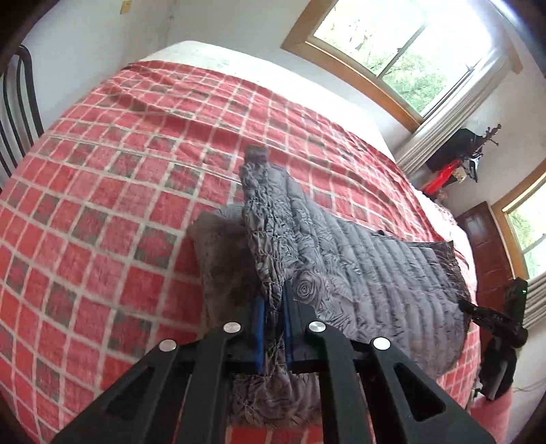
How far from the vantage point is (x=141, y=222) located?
209mm

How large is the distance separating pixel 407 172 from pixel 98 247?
2.366m

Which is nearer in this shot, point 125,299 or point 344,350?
point 344,350

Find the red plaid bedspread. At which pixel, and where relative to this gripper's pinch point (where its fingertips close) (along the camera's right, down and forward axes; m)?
[102, 205], offset (-0.208, -0.068, 0.063)

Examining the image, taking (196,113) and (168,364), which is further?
(196,113)

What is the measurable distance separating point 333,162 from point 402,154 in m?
1.783

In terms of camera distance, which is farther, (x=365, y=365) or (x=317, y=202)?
(x=317, y=202)

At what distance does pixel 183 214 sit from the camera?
0.237 m

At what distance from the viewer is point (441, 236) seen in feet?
2.055

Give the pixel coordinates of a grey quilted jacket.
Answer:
[358,266]

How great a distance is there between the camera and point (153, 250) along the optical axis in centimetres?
20.2

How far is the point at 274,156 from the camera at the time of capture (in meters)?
0.350

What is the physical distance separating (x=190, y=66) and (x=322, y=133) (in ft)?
1.384

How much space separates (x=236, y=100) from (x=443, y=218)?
2.168 metres

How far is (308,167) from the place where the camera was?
0.373 meters

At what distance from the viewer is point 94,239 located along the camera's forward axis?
174mm

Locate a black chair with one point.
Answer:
(17, 102)

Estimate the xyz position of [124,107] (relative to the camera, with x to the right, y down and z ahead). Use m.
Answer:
(-0.283, -0.239, 0.272)

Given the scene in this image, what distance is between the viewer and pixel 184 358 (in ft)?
0.208

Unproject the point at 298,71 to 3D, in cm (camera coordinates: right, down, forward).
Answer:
(19.8, -121.5, 124.1)
